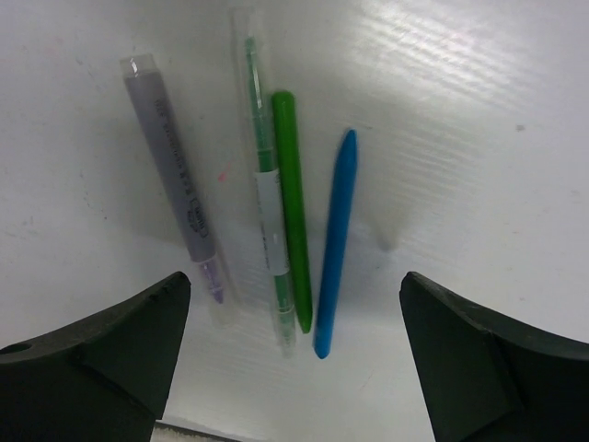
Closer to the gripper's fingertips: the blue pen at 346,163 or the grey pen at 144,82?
blue pen
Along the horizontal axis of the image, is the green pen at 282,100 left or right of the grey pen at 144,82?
right
